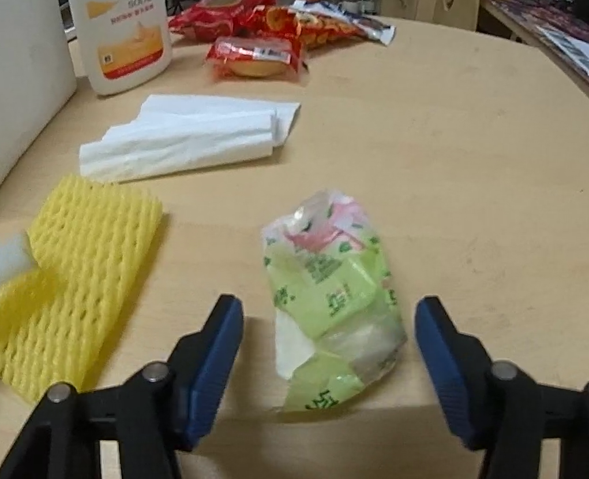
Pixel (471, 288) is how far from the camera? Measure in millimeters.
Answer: I'd say 142 mm.
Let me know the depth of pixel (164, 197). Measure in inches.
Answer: The depth is 7.0 in.
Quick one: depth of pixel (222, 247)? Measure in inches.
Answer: About 6.2 in.
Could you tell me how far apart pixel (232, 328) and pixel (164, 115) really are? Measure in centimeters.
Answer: Best guess: 16.9 cm.
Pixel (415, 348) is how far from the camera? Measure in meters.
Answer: Close to 0.127 m.
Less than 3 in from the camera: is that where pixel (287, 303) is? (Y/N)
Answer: N
